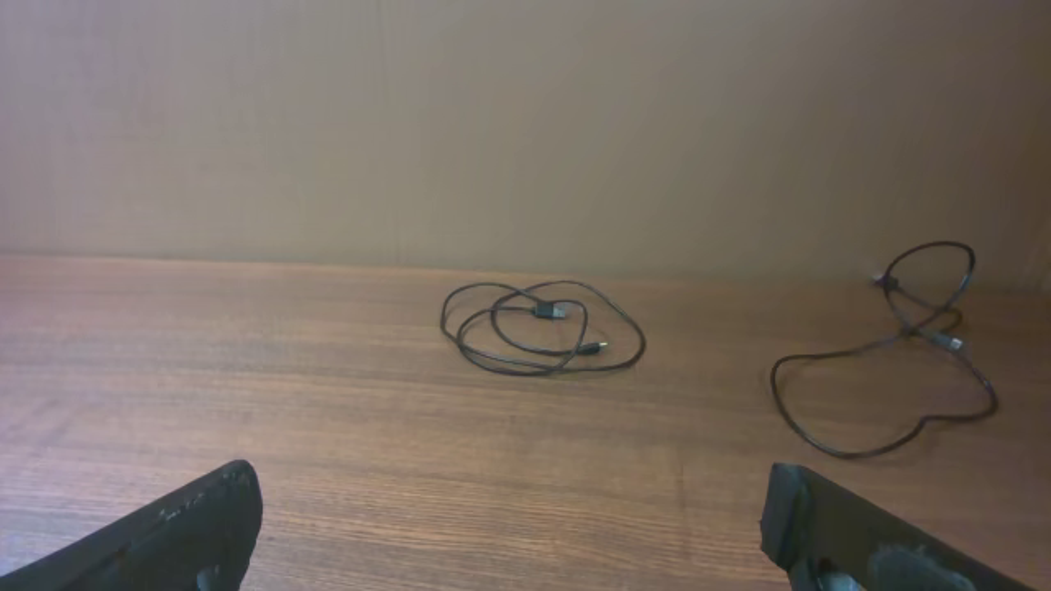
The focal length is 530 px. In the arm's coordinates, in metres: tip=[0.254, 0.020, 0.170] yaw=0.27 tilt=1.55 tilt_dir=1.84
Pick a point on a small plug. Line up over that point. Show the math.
Small plug: at (549, 311)
Where the gripper would land: below the picture
Gap right in the picture: about 0.027 m
Gap up in the picture: about 0.411 m
Picture right, in the arm's axes = (cos(yaw), sin(yaw)) = (cos(0.27), sin(0.27)) = (0.964, 0.267)
Picture up, in the arm's axes = (-sin(yaw), cos(yaw)) = (-0.267, 0.964)
Move = gap right * picture right + gap up * picture up = 0.027 * (0.964, 0.267) + 0.411 * (-0.267, 0.964) = (-0.084, 0.403) m
Goal = tip + move = (0.254, 0.020) + (-0.084, 0.403) = (0.170, 0.423) m
Length of the move = sqrt((-0.084)^2 + 0.403^2) = 0.412 m
Already lined up (within 0.02 m)? 0.412 >= 0.02, so no
